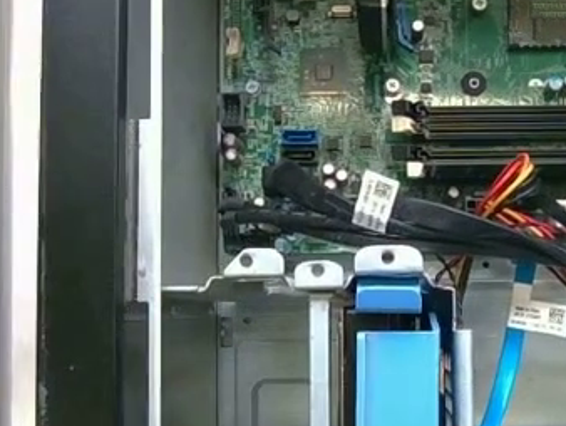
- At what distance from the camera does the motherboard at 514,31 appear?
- Roughly 314 millimeters
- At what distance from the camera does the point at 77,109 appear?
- Roughly 167 millimeters
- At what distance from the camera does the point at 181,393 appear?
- Roughly 264 millimeters
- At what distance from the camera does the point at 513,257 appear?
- Roughly 244 millimeters
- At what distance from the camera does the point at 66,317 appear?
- Roughly 161 millimeters
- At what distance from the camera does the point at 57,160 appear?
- Roughly 166 millimeters
